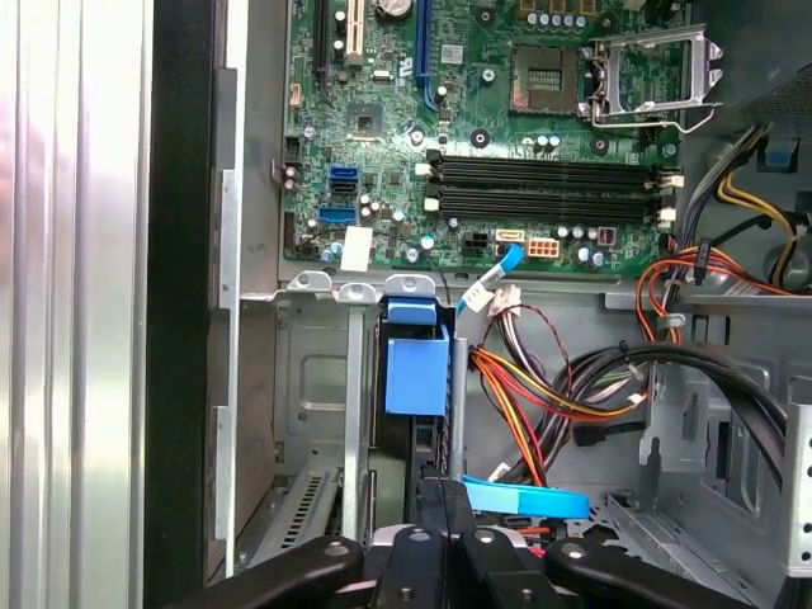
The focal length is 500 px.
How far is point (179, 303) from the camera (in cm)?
15.5
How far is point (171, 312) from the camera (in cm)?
15.5
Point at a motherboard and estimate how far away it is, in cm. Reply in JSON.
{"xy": [440, 132], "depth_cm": 30.7}
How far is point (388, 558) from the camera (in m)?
0.106
